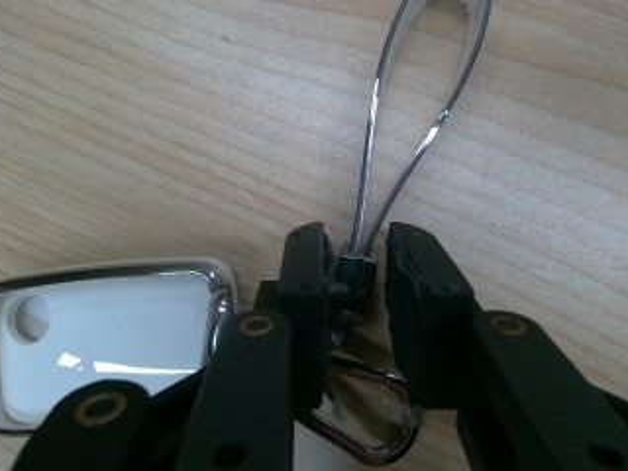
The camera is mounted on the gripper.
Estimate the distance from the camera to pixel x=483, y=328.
About 2.7 in.
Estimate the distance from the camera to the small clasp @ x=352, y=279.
About 3.6 in.
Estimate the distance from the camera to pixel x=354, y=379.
About 4.4 in.
